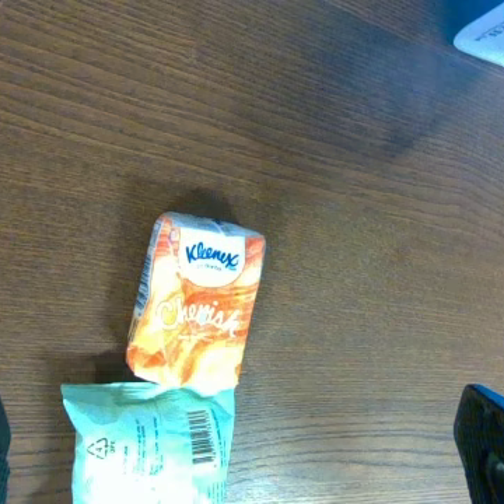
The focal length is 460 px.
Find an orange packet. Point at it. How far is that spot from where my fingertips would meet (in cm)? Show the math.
Where the fingertips would meet: at (230, 413), depth ≈ 9.5 cm
Orange packet: at (200, 273), depth ≈ 20.8 cm
Forward = object depth − fingertip depth = 20.8 − 9.5 = 11.3 cm
Right of the fingertips ≈ -1.5 cm
Down from the fingertips ≈ -2.4 cm
Total distance = √(forward² + right² + down²) = √(11.3² + (-1.5)² + (-2.4)²) = 11.6 cm
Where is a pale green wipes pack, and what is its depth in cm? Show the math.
Location: (154, 431)
Edge pixels: (76, 443), (230, 443)
Span in pixels = 230 − 76 = 154 px
Actual span ≈ 7.1 cm
Depth = focal length × actual span / span in pixels = 460 × 7.1 / 154 = 21.2 cm
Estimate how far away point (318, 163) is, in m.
0.26
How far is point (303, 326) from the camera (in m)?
0.26
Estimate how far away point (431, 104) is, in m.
0.28
